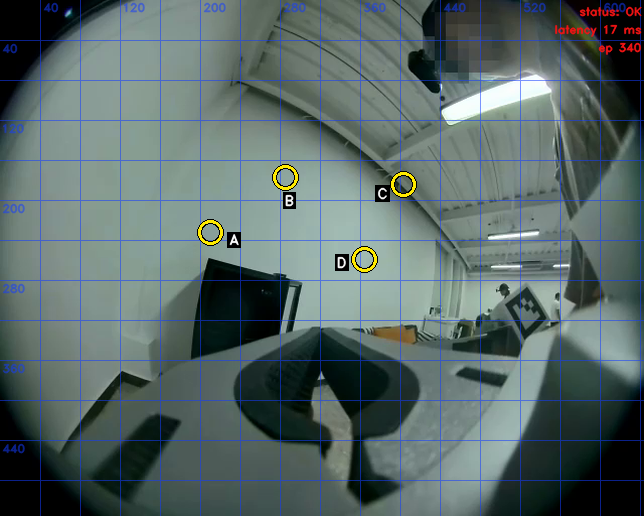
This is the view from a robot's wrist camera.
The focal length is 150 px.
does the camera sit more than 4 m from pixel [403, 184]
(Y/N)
N

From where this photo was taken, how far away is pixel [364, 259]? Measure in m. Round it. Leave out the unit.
1.6

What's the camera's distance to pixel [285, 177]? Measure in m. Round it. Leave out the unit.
1.2

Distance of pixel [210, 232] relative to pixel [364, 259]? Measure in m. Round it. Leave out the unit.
1.4

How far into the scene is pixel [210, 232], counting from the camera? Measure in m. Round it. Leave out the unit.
0.9

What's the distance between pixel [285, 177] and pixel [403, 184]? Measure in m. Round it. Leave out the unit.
1.8

